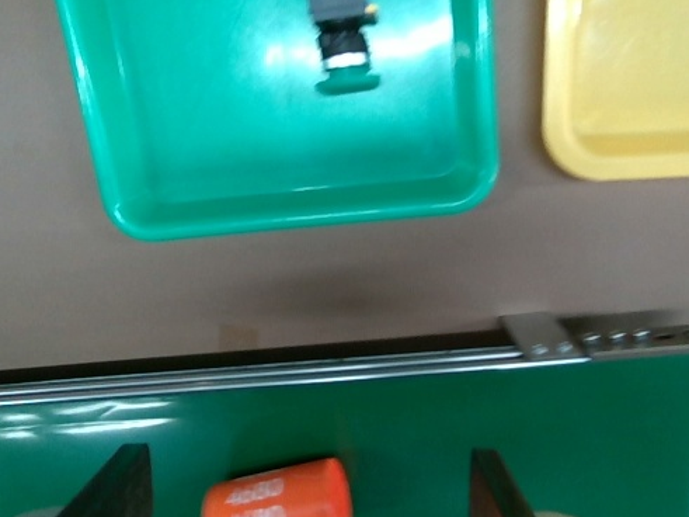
Q1. tcp to the yellow tray at x=671, y=56 along the approach axis, how far
I need it in centimeters. Round it. Tell me briefly.
A1. Roughly 18 cm ahead of the tips.

Q2. gripper pushed 8 cm where it points... still short of the matching green plastic tray at x=190, y=33?
A2. Yes.

Q3. up or down, end-effector frame, gripper line to the matching green plastic tray at x=190, y=33, how far
I need it in centimeters. Round it. Tell me briefly.
A3. Just 18 cm up.

Q4. lateral offset of the yellow tray at x=671, y=56 from the end effector's fingertips. I need it in centimeters. Round it. Tell me briefly.
A4. Maybe 21 cm to the right.

Q5. Which side would I find the matching green plastic tray at x=190, y=33 on relative to my fingers, left or right? Tell me briefly.
A5. Left!

